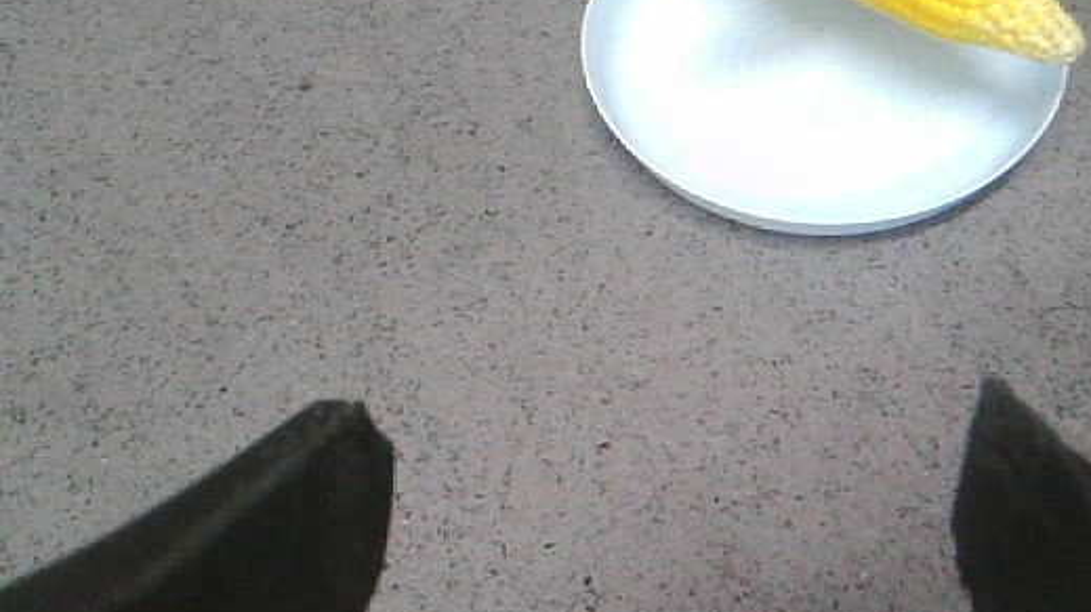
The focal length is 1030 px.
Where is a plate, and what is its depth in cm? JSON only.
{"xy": [801, 112], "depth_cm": 38.9}
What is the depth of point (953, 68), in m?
0.398
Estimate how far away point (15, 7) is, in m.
0.451
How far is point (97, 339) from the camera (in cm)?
35.4
